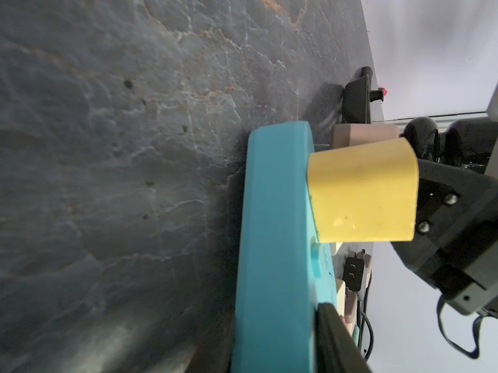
The photo places the yellow plug near <360, 193> at a depth of 8 cm.
The sideways and vertical offset from the gripper's axis to the yellow plug near <360, 193> is 3 cm right and 5 cm up.
To aim the arm at the pink plug near <364, 135>, jog it 5 cm right and 6 cm up.
The approach depth from the fingertips to the pink plug near <364, 135> is about 6 cm.
